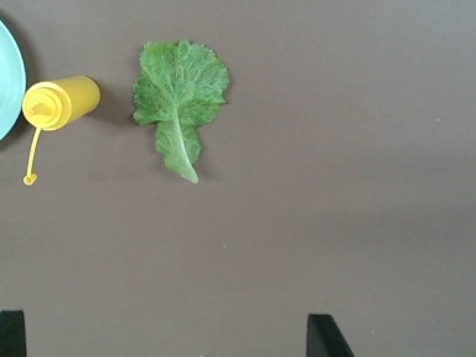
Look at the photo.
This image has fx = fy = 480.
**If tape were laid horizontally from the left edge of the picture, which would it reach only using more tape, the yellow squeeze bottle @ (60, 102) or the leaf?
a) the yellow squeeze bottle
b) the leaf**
b

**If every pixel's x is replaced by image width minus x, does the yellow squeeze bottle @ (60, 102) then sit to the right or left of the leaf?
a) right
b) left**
a

